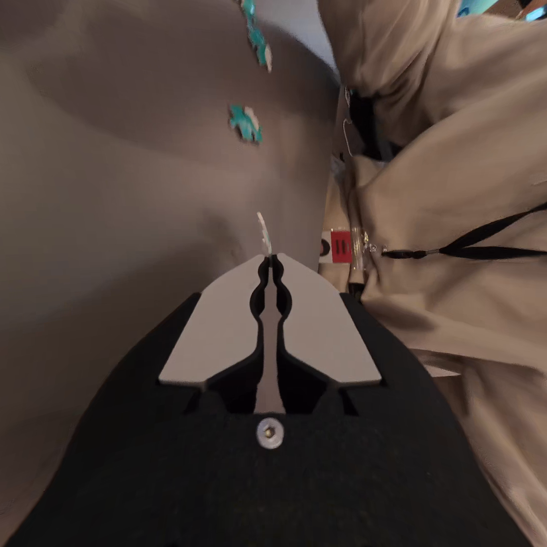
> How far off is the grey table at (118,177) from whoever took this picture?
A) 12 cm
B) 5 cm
A
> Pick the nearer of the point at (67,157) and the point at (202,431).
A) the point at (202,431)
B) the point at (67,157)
A
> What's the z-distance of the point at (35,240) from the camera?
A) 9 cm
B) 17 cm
A
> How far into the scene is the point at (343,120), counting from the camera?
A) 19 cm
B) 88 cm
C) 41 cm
C
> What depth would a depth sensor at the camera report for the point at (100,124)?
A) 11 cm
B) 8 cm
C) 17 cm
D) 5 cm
A
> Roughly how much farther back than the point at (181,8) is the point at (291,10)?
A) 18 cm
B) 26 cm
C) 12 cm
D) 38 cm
C
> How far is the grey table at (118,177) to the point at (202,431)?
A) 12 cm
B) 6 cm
A
